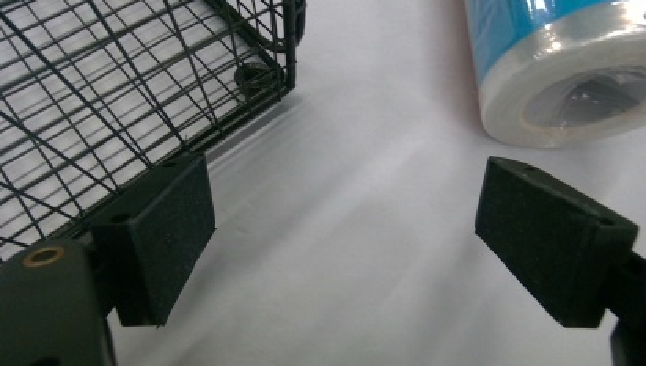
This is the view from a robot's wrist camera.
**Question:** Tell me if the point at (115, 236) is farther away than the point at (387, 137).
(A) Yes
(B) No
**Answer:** B

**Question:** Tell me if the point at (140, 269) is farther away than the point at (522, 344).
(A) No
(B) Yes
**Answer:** A

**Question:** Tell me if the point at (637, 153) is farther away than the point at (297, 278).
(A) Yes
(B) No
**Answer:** A

